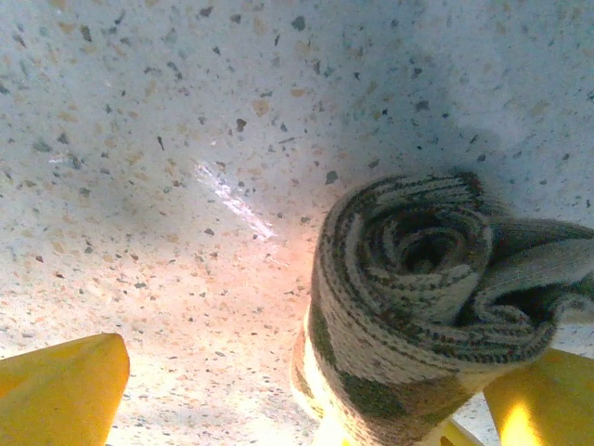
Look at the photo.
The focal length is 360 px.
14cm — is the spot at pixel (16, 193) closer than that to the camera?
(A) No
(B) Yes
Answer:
B
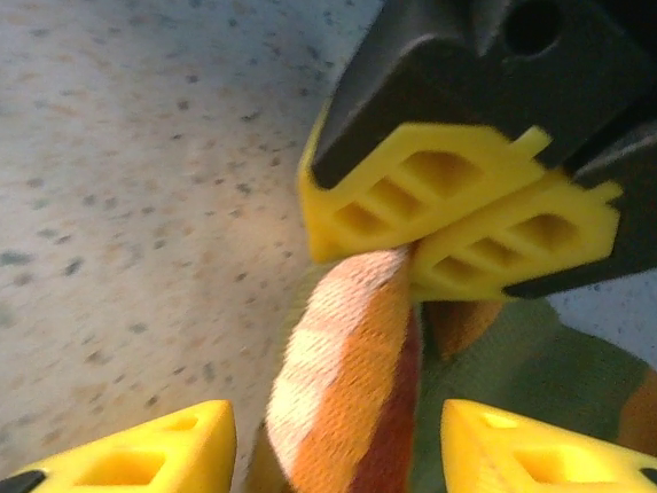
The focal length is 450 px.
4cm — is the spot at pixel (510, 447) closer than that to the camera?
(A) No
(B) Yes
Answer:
A
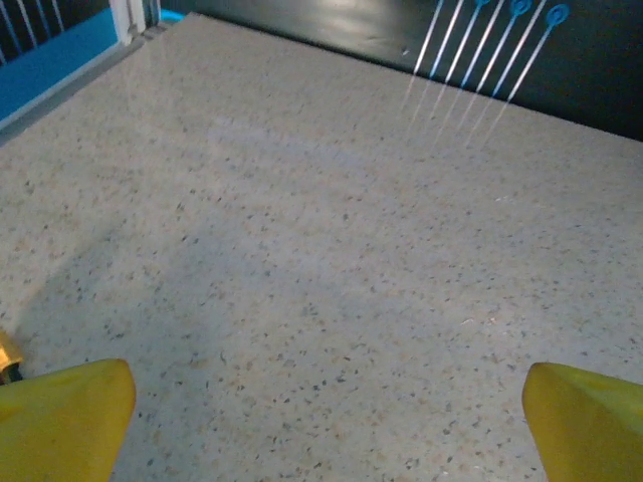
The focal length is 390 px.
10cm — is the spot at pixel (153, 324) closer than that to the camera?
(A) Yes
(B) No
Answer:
B
